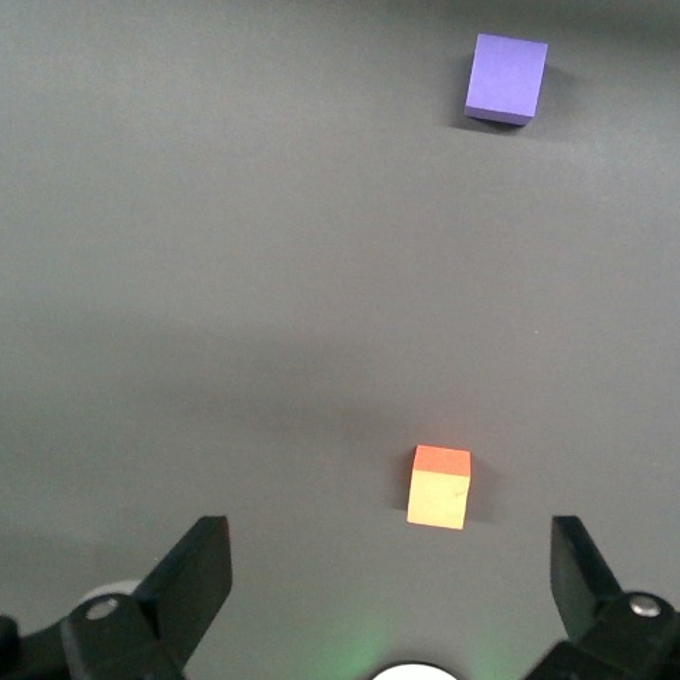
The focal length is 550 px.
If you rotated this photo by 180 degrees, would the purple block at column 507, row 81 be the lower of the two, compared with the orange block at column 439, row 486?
Yes

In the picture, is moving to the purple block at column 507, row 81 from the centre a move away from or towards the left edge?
Away from

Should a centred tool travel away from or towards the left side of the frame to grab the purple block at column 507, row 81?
Away from

